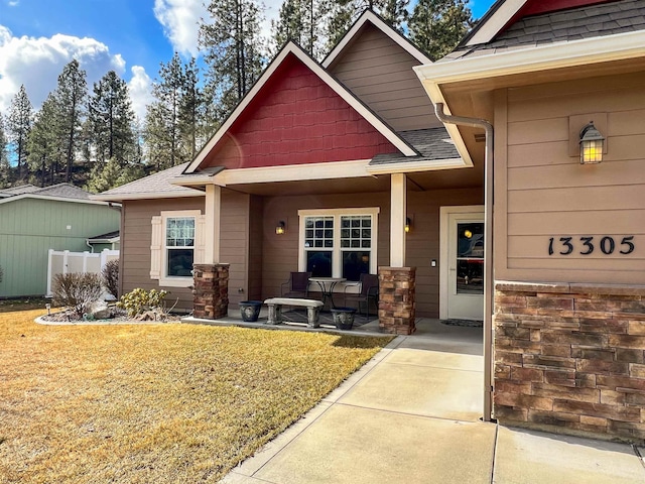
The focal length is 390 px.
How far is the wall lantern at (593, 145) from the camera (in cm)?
296.9
